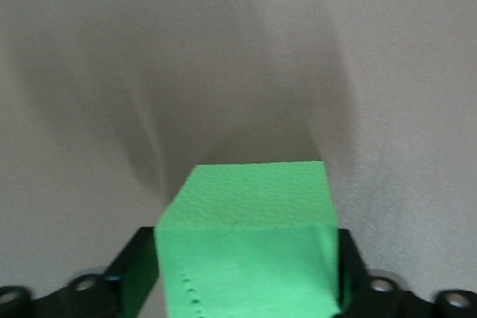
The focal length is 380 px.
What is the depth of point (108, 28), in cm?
17.2
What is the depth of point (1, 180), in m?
0.190
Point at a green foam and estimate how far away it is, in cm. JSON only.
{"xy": [246, 236], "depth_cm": 12.1}
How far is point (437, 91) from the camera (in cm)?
16.9
